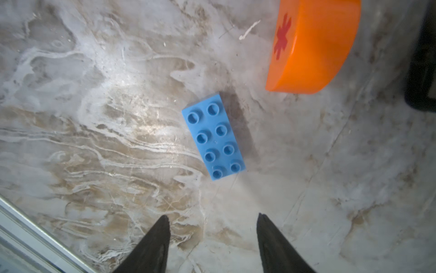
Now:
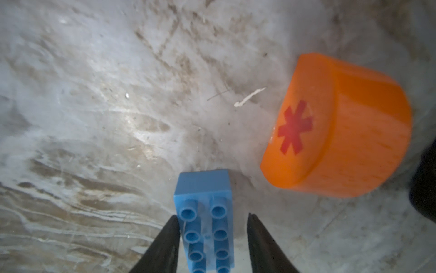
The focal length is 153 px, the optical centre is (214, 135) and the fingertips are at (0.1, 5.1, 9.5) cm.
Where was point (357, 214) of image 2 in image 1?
[360, 127]
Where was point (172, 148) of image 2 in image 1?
[197, 82]
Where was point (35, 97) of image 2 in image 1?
[108, 56]
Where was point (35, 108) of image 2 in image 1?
[108, 64]
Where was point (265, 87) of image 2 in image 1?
[260, 19]
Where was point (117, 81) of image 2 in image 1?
[158, 34]
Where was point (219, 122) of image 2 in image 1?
[229, 55]
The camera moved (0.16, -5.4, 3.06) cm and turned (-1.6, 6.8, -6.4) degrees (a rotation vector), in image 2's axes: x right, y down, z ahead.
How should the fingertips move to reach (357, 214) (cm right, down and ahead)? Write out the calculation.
In image 1: (360, 127)
Lens distortion: small
Without the rotation = (360, 127) rotated by (1.6, -6.8, 6.4) degrees = (329, 138)
Shift in y = 138 − 214 = -76 px
Pixels from centre = 138 − 135 = 3 px
Depth = (focal length × move down − pixels from centre × move ahead) ÷ shift = (153 × (-5.4) − 3 × 3.06) ÷ (-76) = (-826.2 − 9.18) ÷ (-76) = -835.38 ÷ (-76) = 11.0 cm
Right of the camera ≈ 10.3 cm
Down from the camera ≈ 5.3 cm
Offset = (right, down, depth) − fingertips = (10.3, 5.3, 11.0) − (0.1, 5.1, 9.5) = (10.2, 0.2, 1.5) cm
Would closing now pinch that exact spot? no
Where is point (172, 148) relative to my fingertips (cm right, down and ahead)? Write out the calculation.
In image 1: (197, 82)
Lens distortion: small, but non-square pixels can throw off triangulation
Depth by eye ≈ 9.3 cm
Right of the camera = (x − centre x) × depth ÷ focal length = (172 − 214) × 9.3 ÷ 153 = -2.6 cm
Down from the camera = (y − centre y) × depth ÷ focal length = (148 − 135) × 9.3 ÷ 153 = 0.8 cm
Offset = (right, down, depth) − fingertips = (-2.6, 0.8, 9.3) − (0.1, 5.1, 9.5) = (-2.7, -4.3, -0.2) cm
Would closing now pinch that exact spot? no
